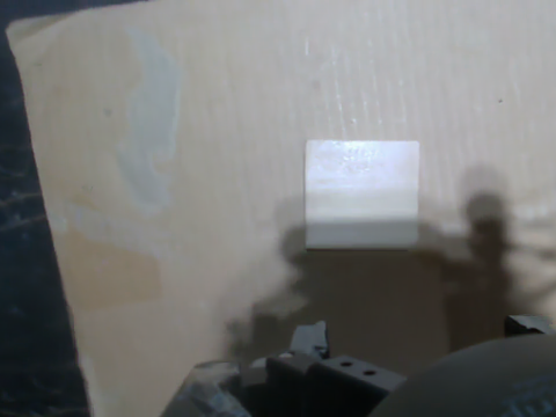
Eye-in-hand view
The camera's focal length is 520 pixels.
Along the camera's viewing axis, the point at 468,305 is 0.33 metres out.
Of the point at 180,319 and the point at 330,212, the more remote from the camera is the point at 180,319.
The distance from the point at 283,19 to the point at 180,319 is 0.20 metres.
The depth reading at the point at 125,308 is 0.35 metres.
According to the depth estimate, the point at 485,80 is 0.32 metres from the camera.
